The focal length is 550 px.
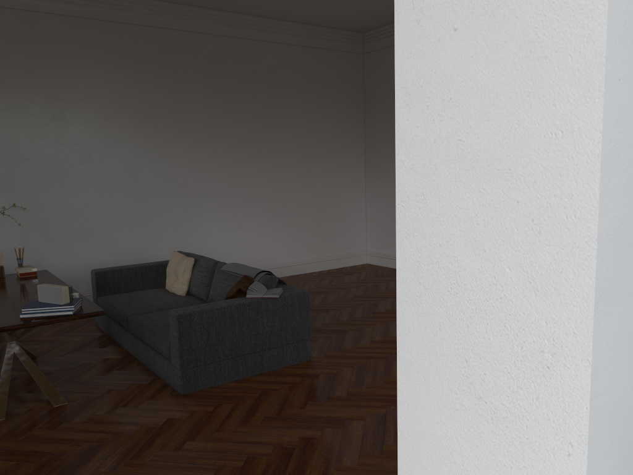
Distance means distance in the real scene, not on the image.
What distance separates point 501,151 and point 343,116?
8928 millimetres

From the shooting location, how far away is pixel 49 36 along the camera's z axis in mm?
6612

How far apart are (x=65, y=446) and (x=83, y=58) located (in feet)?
16.8

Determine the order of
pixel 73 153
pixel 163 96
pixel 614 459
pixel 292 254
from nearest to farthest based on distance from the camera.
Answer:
pixel 614 459, pixel 73 153, pixel 163 96, pixel 292 254

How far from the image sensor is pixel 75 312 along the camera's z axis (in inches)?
153

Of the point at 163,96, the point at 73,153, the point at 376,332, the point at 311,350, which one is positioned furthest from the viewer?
the point at 163,96

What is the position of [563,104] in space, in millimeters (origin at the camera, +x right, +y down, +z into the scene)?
(262, -154, 582)

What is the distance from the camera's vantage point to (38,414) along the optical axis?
3982mm

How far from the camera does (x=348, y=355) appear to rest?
16.6 ft

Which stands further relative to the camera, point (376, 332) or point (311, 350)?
point (376, 332)

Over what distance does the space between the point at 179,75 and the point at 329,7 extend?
235cm

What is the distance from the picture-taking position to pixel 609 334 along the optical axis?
4.02 feet

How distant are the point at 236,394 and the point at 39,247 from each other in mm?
3962

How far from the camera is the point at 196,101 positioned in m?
7.77

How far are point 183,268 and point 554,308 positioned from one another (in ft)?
18.6

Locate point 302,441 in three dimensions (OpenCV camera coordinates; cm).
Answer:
(-9, 122, 348)

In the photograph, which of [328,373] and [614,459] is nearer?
[614,459]

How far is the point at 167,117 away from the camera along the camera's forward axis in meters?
7.56

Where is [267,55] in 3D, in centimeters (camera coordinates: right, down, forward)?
(-74, -296, 836)

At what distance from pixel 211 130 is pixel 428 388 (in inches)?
299

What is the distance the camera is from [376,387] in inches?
170

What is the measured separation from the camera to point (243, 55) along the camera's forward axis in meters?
8.13
